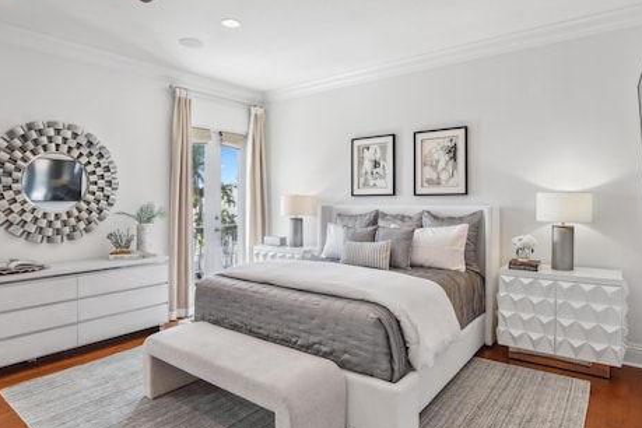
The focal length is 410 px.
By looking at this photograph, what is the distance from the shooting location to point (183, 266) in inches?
186

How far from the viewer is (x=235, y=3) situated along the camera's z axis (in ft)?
9.92

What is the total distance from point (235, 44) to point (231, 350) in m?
2.78

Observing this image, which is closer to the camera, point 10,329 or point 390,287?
point 390,287

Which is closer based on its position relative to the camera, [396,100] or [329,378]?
[329,378]

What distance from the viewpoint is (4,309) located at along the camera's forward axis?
10.4 ft

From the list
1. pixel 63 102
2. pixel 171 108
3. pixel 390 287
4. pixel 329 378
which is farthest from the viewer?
pixel 171 108

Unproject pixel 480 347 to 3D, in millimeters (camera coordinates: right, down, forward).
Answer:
(1397, 1160, 3599)

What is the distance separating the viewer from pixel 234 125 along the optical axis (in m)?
5.39

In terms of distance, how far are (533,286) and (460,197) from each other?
3.79ft

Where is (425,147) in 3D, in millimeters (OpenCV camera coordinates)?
(1103, -699, 4239)

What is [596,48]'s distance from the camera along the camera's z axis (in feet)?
10.7

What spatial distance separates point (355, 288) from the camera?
2.51 meters

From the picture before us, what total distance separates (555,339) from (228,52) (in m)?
3.84

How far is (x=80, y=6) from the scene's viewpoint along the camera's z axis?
3.08m

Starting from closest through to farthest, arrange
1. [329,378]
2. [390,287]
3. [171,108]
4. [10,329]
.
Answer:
[329,378] < [390,287] < [10,329] < [171,108]

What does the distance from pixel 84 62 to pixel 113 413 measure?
3144 mm

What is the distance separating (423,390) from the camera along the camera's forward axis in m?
2.49

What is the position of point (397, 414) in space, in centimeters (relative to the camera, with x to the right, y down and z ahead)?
(39, 101, 212)

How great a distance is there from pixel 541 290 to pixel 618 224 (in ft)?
2.78

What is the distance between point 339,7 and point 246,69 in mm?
1807

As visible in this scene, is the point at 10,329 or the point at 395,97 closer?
the point at 10,329

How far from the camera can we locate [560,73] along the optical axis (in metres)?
3.43
